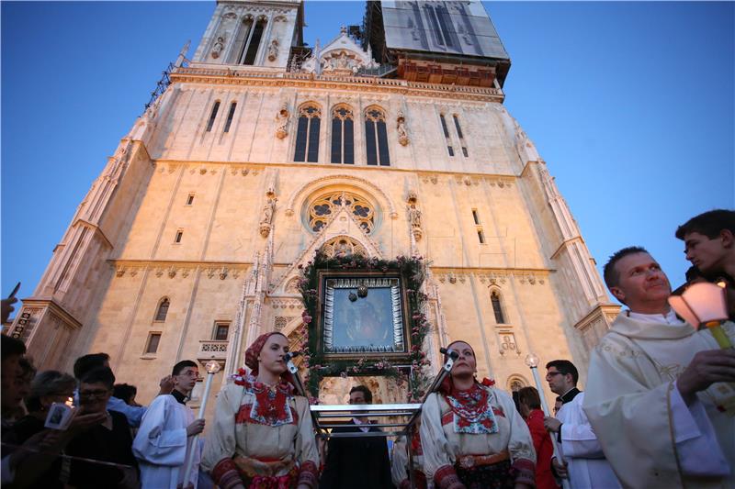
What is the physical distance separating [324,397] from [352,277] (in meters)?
6.44

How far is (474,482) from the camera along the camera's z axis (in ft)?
8.53

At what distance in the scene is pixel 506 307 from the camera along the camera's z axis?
12.5 m

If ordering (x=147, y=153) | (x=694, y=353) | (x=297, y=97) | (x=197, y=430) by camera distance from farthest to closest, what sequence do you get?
(x=297, y=97) → (x=147, y=153) → (x=197, y=430) → (x=694, y=353)

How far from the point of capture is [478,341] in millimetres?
11602

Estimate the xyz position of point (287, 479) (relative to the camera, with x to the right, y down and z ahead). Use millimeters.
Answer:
(-572, 1673, 2590)

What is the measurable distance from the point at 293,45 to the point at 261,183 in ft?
61.1

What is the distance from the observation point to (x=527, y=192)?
623 inches

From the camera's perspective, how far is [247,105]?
17875 mm

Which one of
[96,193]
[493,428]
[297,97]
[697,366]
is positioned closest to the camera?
[697,366]

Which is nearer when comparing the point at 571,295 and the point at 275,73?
the point at 571,295

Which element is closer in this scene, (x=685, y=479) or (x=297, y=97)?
(x=685, y=479)

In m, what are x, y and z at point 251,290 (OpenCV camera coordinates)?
(-3.43, 1.36, 10.76)

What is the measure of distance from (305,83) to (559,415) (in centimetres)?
1951

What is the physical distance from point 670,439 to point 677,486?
0.65 ft

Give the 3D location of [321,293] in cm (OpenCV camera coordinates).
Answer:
(-64, 68, 505)

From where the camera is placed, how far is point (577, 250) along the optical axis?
12430 mm

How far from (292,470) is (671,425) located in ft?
7.64

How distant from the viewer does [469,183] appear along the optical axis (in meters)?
16.0

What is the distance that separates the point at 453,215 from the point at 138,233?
11.7 m

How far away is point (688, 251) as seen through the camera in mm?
2346

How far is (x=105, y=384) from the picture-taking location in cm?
274
